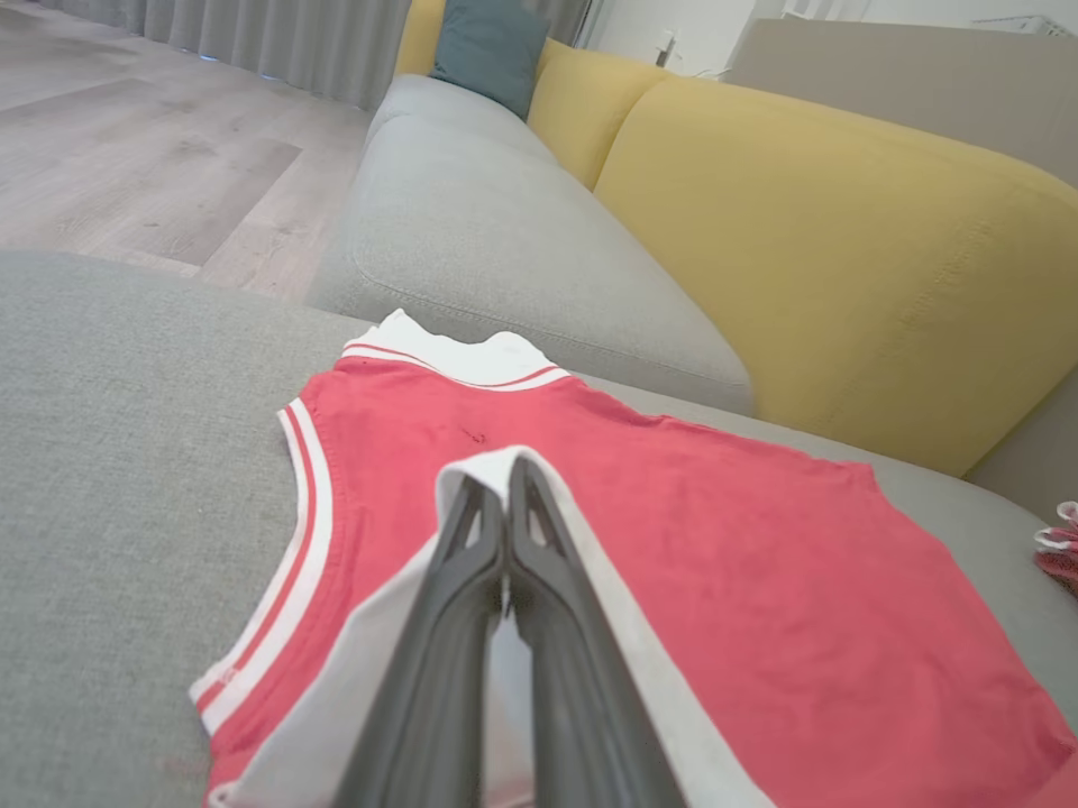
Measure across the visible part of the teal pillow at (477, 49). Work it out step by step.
Actual size ≈ 43.1 cm
Edges: (438, 40), (536, 63)
Size in the image = √((536 − 438)² + (63 − 40)²) = 101 px
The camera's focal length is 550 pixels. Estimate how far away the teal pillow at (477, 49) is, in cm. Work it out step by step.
Depth = focal length × actual size ÷ size in the image = 550 × 43.1 ÷ 101 = 234.7 cm
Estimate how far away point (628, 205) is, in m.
1.288
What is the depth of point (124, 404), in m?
0.250
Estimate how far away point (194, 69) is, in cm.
258.2
